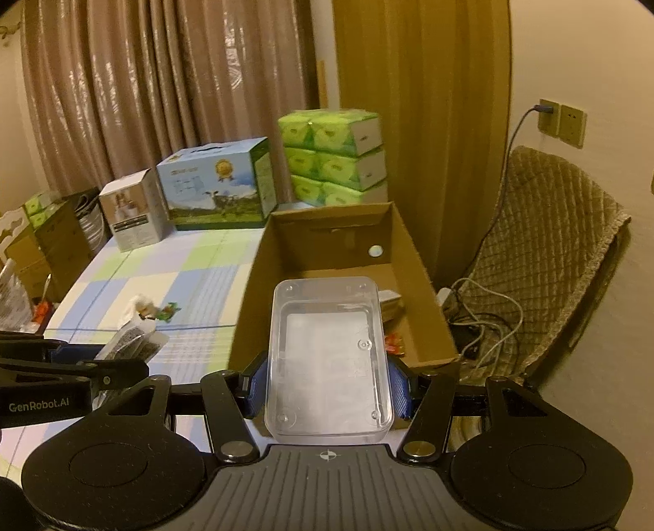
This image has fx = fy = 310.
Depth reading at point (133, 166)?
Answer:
The image puts point (133, 166) at a depth of 1518 millimetres.
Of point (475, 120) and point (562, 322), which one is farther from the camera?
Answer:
Given point (562, 322) and point (475, 120), the farther one from the lens is point (475, 120).
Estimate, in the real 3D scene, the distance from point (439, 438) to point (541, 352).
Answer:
The 3D distance between point (439, 438) and point (541, 352) comes to 743 millimetres.
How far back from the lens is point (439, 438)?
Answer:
The camera sees point (439, 438) at a depth of 59 millimetres.
